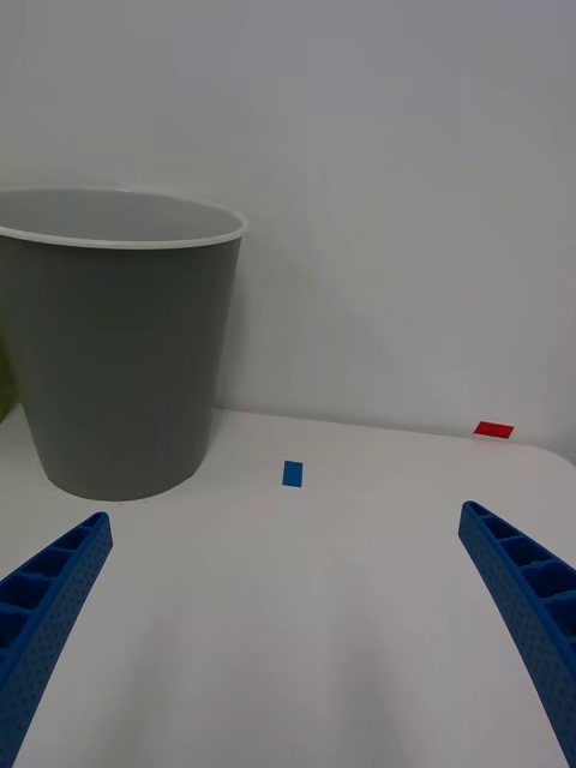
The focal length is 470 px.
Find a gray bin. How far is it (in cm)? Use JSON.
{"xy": [114, 334], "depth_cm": 31.9}
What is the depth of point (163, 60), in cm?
39.4
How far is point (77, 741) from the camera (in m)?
0.253
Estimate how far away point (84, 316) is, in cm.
30.6
